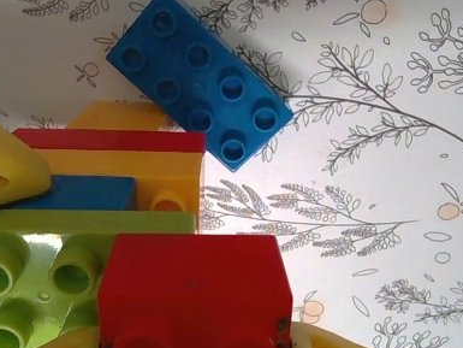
If you crop this photo a little at a time from the bottom edge, which of the blue brick at x=201, y=77 or the red brick at x=195, y=299 gets cut off first?
The red brick.
Were both items moved onto the same ray from the camera without changing their distances, which would be the occluder, the blue brick at x=201, y=77 or the red brick at x=195, y=299?
The red brick.
